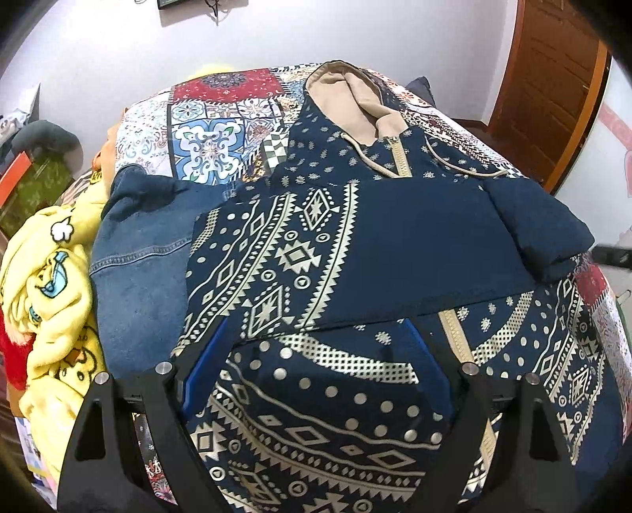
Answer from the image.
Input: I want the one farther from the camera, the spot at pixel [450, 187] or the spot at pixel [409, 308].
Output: spot at pixel [450, 187]
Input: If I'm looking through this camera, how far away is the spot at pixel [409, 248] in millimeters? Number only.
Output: 195
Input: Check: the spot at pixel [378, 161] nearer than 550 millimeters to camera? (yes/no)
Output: yes
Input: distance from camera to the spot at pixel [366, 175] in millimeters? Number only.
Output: 238
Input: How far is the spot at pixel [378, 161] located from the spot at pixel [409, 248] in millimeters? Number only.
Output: 111
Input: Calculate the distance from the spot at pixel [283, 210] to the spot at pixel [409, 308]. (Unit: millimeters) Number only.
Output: 146
